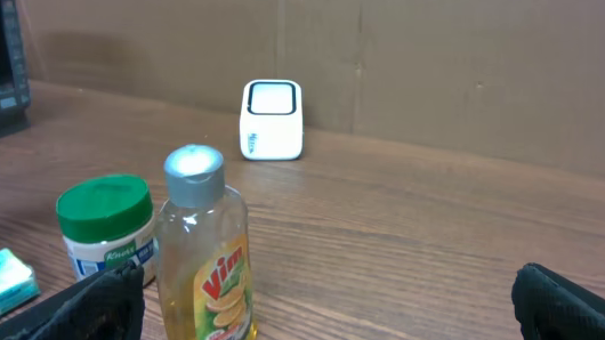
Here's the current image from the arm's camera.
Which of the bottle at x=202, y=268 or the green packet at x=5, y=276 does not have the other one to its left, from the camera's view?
the green packet
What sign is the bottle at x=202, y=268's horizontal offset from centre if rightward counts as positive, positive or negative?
negative
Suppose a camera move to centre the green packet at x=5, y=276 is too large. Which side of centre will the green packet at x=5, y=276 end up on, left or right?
right
